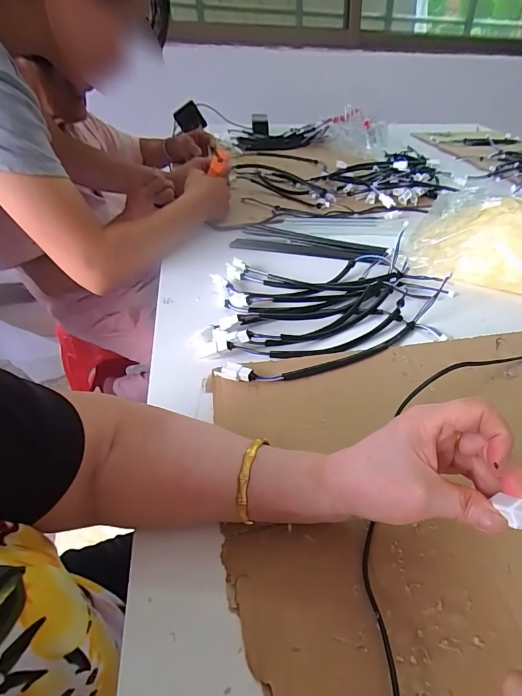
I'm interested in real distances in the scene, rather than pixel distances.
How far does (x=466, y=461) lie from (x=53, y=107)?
102.8 centimetres

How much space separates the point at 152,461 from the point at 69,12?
0.712 metres

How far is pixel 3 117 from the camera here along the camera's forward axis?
53.8 centimetres

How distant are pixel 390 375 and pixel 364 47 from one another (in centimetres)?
216.4

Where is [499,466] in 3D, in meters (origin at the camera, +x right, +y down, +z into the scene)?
(0.137, 0.068, 0.194)

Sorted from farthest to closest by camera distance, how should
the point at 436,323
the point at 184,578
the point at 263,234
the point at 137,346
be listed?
the point at 137,346
the point at 263,234
the point at 436,323
the point at 184,578

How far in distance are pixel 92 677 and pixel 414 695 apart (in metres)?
0.185

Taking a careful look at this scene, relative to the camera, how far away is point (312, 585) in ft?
0.781

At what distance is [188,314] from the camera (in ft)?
1.813

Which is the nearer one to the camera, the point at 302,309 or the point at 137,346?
the point at 302,309

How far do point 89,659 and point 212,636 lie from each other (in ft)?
0.221

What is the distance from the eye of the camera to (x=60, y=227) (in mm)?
592

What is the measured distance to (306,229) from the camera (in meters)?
0.739

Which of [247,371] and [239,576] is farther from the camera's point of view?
[247,371]

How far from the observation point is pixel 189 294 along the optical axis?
56.8cm

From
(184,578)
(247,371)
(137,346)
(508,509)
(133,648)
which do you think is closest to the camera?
(508,509)

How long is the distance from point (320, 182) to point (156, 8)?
41.7cm

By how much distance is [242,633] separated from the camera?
229 millimetres

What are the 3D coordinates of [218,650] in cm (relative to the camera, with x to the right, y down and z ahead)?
(-2.5, 18.7, 22.4)

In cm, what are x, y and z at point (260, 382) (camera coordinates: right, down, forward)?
(0.4, 3.9, 40.3)

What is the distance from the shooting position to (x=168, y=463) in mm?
266

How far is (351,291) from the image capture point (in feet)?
1.766

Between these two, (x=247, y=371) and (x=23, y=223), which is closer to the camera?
(x=247, y=371)
